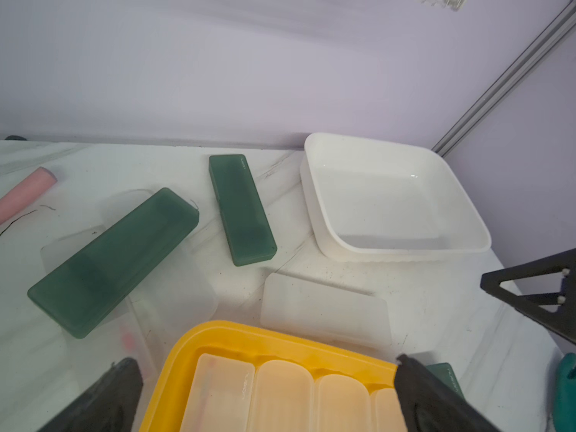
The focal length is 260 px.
Please state how far the green case located at (91,283) has to travel left/right, up/down and forward/back, in directions relative to the camera, to get to the white storage box located at (390,206). Right by 0.455 meters, up by 0.099 meters, forward by 0.271 meters
Is the green case located at (91,283) wider than 0.18 meters in width? (yes/no) No
